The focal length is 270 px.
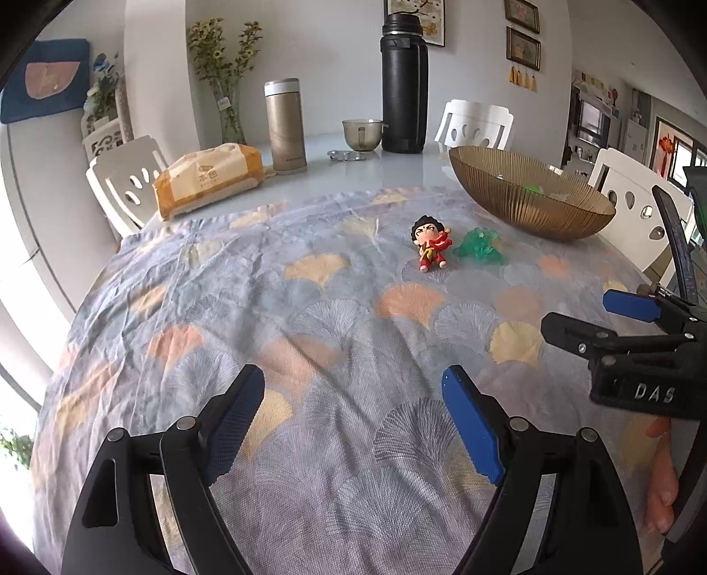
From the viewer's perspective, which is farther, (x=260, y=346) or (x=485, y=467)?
(x=260, y=346)

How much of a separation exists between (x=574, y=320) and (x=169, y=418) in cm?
24.5

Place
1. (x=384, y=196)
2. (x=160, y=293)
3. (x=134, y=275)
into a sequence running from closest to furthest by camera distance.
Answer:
(x=160, y=293), (x=134, y=275), (x=384, y=196)

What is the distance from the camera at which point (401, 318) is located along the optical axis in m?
0.195

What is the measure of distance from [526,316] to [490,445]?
16.3 centimetres

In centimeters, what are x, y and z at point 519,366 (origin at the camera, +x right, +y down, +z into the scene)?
(11.5, 4.8, 15.6)

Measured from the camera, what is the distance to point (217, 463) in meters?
0.064

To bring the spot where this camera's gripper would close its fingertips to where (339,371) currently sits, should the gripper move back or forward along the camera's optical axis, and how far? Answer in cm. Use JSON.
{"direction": "forward", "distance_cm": 3.2}

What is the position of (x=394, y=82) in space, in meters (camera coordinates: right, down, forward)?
(0.104, -0.497, 0.483)

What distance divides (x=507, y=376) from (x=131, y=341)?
0.294m

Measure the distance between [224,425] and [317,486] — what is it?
0.068 m

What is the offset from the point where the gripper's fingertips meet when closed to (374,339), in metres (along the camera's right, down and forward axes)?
(0.016, -0.005, 0.050)

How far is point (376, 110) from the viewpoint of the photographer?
2.911ft

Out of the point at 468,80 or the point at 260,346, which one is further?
the point at 468,80

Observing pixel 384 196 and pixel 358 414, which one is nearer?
pixel 358 414

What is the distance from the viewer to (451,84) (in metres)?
0.847

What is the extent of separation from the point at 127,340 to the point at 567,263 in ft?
1.521

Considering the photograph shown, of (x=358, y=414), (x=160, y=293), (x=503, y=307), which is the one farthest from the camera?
(x=160, y=293)

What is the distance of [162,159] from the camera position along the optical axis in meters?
0.623

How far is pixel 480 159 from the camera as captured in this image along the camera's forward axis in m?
0.383

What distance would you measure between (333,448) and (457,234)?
25.4cm

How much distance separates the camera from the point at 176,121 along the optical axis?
591 millimetres

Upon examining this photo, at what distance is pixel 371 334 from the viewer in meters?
0.184

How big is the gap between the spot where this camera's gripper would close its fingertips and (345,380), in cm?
3.1

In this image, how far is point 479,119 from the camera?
68.2 cm

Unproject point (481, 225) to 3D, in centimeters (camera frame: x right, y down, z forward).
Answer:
(16.2, -8.7, 30.1)

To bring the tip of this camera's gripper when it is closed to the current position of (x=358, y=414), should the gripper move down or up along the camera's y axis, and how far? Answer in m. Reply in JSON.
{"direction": "down", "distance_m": 0.031}
